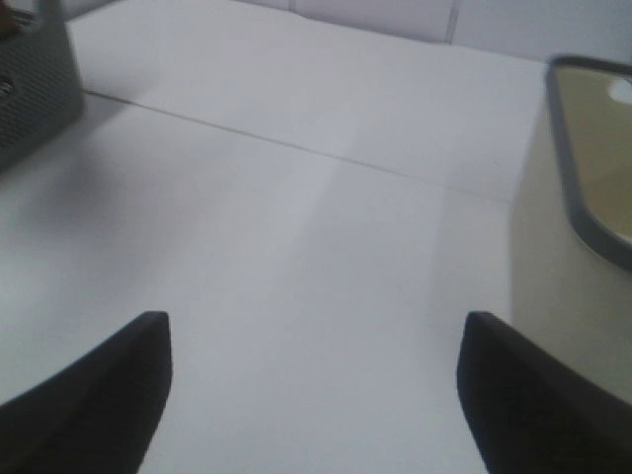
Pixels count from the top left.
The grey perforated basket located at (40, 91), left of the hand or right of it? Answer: left
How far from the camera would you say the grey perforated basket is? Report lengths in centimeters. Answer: 44.1
